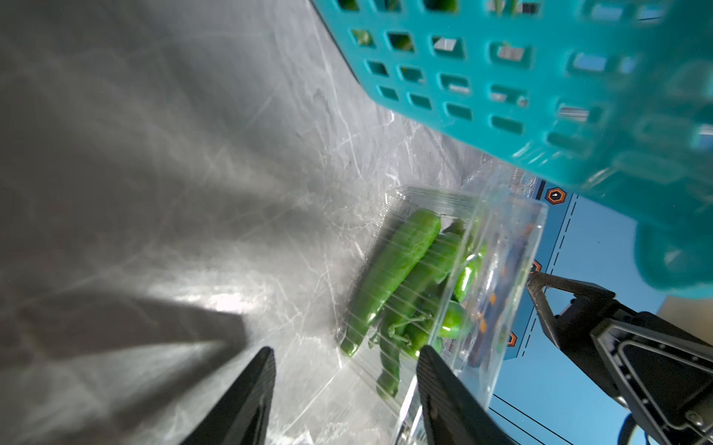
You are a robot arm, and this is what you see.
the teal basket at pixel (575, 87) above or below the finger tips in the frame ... above
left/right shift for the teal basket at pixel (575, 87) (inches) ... right 1.9
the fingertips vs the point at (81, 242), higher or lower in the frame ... lower
